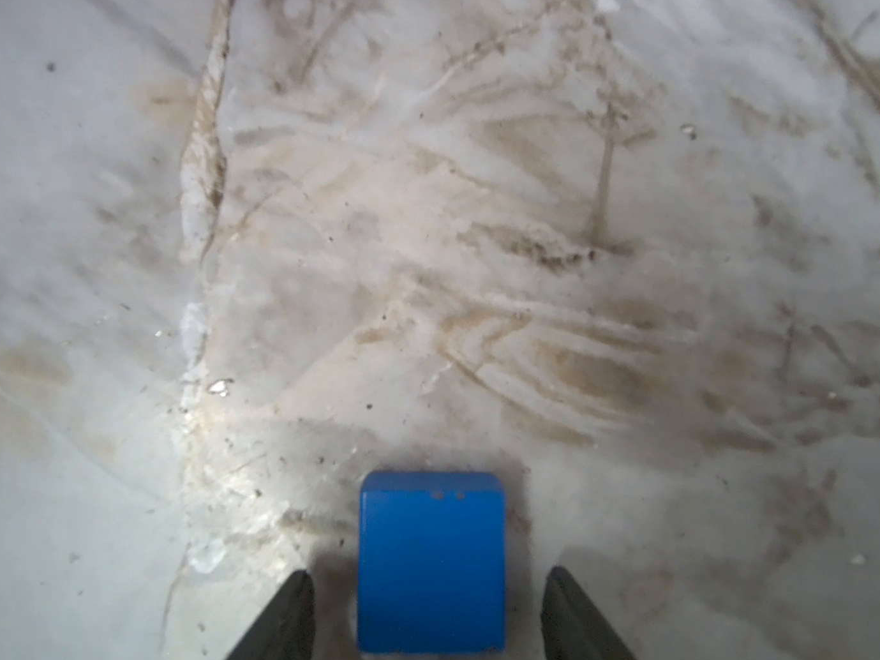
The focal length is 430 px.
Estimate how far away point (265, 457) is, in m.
0.10
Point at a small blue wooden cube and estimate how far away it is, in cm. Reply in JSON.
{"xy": [429, 516], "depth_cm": 8.7}
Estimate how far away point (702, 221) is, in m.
0.10
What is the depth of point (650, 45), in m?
0.11
